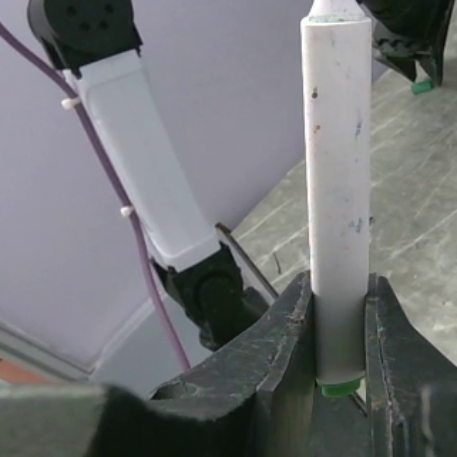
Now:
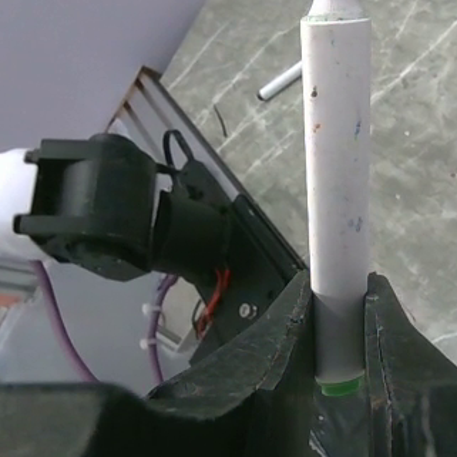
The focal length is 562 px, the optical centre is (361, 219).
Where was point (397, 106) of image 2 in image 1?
[410, 259]
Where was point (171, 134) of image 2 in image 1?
hidden
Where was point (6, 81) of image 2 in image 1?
[123, 215]
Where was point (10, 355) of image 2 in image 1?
hidden
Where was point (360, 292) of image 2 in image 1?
on the gripper
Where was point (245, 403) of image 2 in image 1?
on the gripper
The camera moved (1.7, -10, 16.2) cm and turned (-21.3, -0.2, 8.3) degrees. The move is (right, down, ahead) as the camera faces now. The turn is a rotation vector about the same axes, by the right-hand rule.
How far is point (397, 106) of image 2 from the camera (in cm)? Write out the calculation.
Same point in image 1: (410, 259)
Lens distortion: small
Corrected for the turn = (410, 259) rotated by (21.3, 0.2, -8.3) degrees = (404, 37)
Disparity in y = 37 - 106 = -69 px
Pixels from centre = 37 - 219 = -182 px
Depth = (focal length · move down - pixels from centre · move ahead) / disparity = (562 · (-10) - (-182) · 16.2) / (-69) = (-5620 - (-2948.4)) / (-69) = -2671.6 / (-69) = 38.7 cm
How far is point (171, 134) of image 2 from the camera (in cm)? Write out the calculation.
Same point in image 1: hidden, so can't triangulate
Depth by eye ≈ 56.2 cm
